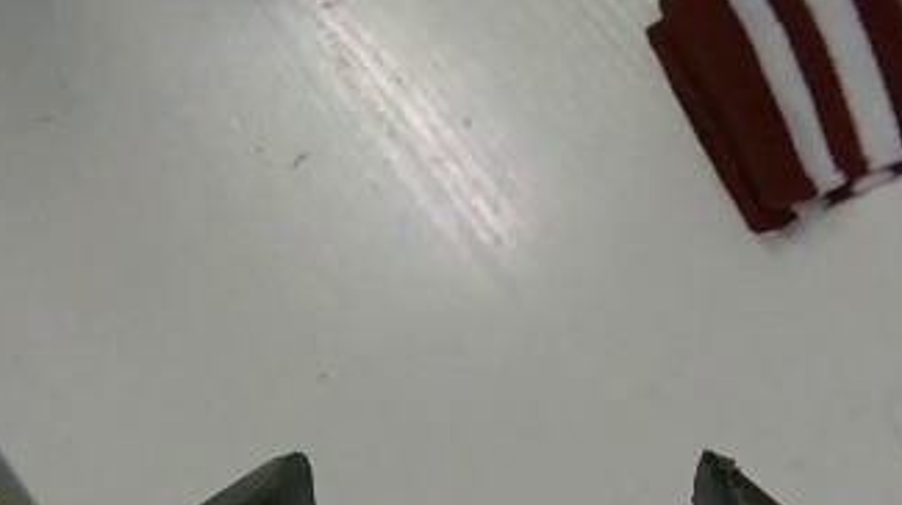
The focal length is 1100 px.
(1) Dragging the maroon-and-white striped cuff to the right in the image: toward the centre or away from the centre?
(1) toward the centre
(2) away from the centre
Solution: 2
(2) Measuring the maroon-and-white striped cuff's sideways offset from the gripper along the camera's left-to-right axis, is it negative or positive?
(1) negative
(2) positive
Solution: 2
